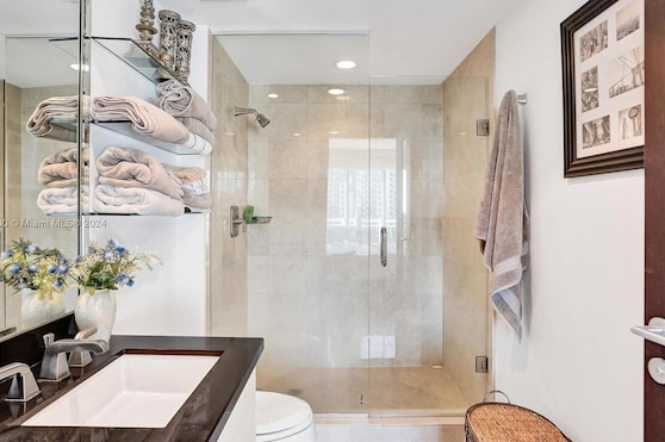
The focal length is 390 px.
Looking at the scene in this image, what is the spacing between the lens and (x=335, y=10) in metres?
1.96

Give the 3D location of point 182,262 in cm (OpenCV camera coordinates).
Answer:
(-78, 22, 205)

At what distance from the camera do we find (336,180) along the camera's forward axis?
276 centimetres

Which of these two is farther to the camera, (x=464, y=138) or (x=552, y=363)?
(x=464, y=138)

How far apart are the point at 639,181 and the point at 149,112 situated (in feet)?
5.06

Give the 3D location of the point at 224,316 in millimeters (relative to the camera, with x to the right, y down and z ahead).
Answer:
(-647, 573, 2345)

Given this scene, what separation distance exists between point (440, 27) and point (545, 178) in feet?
3.48

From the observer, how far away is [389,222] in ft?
9.08

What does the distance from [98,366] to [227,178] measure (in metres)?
1.43

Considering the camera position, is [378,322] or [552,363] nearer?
[552,363]

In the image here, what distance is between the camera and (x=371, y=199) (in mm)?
2754

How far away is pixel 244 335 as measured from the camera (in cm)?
264

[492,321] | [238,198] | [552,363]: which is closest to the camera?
[552,363]

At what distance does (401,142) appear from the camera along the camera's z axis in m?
2.75

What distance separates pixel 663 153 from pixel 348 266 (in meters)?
2.10

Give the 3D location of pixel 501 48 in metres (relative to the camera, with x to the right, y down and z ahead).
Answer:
(0.90, -0.92, 2.08)

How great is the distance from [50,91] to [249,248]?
1688mm

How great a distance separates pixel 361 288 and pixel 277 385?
0.87m

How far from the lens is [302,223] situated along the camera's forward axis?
276cm

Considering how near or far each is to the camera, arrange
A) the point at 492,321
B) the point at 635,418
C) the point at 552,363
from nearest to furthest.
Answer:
the point at 635,418 → the point at 552,363 → the point at 492,321

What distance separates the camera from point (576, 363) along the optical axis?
1.42 m

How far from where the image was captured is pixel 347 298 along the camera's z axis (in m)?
2.78

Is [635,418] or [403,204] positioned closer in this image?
[635,418]
